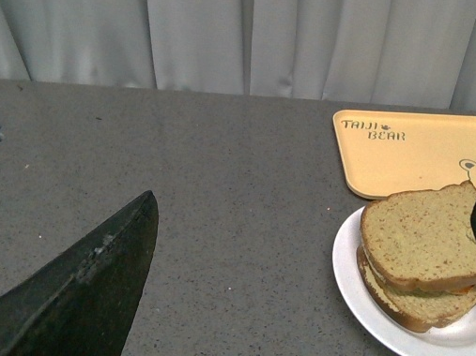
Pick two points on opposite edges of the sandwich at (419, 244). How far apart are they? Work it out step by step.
True size ≈ 13.3 cm
Opposite edges: (411, 192), (434, 326)
Apparent size = √((434 − 411)² + (326 − 192)²) = 136 px
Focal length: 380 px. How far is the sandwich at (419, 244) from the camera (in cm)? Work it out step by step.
Distance = focal length × true size ÷ apparent size = 380 × 13.3 ÷ 136 = 37.2 cm
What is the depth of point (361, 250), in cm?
39.2
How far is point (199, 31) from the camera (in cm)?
67.4
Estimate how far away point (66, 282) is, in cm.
6.5
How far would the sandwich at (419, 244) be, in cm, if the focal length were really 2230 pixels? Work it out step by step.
Distance = focal length × true size ÷ apparent size = 2230 × 13.3 ÷ 136 = 218.1 cm
